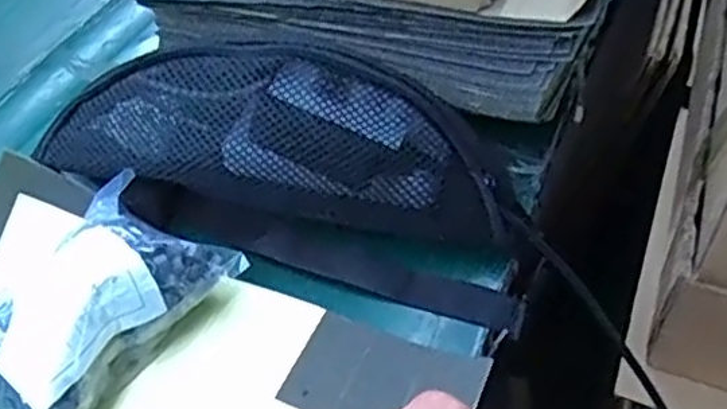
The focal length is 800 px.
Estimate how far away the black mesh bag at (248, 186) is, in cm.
46.4
